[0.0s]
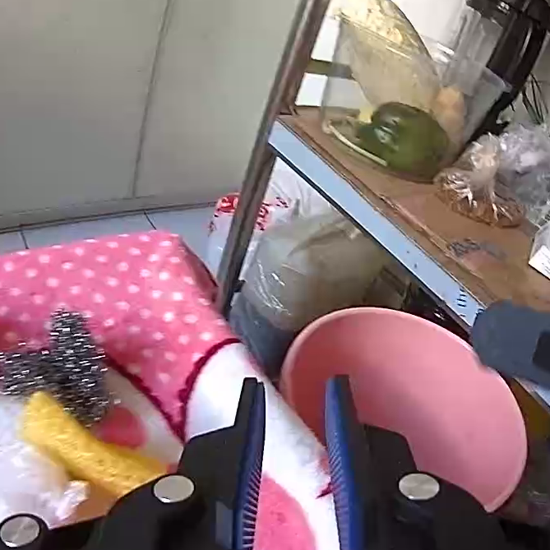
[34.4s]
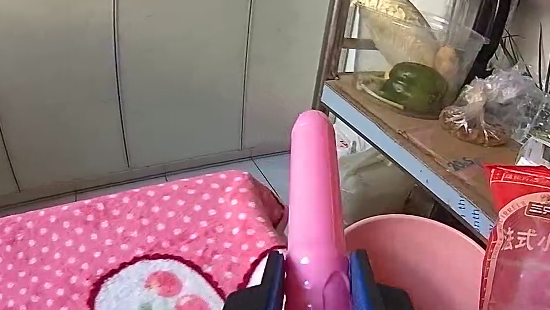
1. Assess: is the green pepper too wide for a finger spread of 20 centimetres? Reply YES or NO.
NO
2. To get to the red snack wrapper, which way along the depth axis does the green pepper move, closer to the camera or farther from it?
closer
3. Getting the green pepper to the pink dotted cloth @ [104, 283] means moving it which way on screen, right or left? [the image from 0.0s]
left
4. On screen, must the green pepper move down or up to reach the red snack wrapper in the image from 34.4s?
down
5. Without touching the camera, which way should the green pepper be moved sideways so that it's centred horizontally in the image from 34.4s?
left
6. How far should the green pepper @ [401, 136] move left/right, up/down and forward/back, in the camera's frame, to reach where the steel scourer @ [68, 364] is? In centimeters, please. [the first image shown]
24.7 to the left, 20.7 down and 32.0 back
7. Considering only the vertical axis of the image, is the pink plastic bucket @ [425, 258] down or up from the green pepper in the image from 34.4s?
down
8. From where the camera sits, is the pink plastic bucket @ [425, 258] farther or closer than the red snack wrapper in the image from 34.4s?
farther
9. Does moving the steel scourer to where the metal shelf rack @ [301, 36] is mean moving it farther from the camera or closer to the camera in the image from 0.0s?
farther
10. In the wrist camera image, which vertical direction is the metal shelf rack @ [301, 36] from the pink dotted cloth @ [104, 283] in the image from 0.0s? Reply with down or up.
up
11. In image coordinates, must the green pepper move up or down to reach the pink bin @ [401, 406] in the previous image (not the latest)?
down
